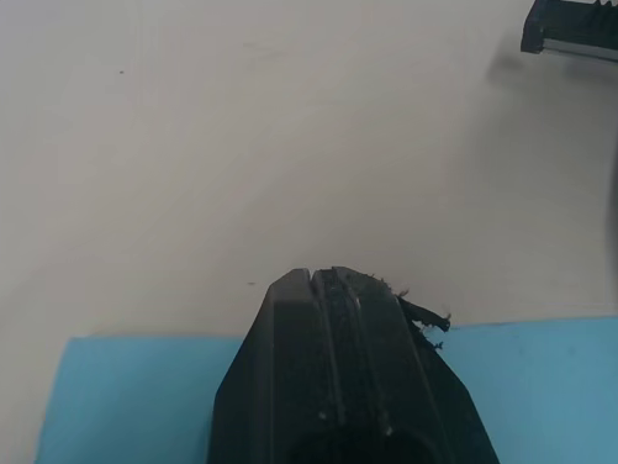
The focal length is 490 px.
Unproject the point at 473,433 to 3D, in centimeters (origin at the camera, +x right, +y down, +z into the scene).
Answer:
(2.0, 2.4, 5.9)

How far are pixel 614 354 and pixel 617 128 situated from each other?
0.240ft

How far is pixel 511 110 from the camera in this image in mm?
144

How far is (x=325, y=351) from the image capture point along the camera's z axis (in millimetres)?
64

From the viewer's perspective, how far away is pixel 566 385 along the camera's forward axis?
0.299 ft

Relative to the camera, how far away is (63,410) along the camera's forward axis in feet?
0.29

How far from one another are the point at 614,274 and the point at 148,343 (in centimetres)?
9.9

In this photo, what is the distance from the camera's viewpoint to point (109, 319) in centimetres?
10.4

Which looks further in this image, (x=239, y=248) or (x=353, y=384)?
(x=239, y=248)

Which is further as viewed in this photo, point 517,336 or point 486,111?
point 486,111

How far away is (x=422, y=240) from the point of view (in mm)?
114

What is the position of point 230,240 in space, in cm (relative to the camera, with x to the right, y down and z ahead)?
(-1.9, 0.2, 11.3)

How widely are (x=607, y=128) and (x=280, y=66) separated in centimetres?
9.8

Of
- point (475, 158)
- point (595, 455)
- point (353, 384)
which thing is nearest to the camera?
point (353, 384)

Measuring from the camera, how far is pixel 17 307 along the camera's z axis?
10.3cm

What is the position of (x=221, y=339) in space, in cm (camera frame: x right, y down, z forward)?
(-1.7, 2.1, 9.3)

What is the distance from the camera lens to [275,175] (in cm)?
12.8

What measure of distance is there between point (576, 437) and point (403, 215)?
0.187 ft

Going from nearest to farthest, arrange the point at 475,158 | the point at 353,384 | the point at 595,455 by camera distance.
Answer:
the point at 353,384
the point at 595,455
the point at 475,158

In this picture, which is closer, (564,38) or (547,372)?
(547,372)

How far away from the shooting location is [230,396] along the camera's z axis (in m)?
0.06

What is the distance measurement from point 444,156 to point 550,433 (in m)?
0.07
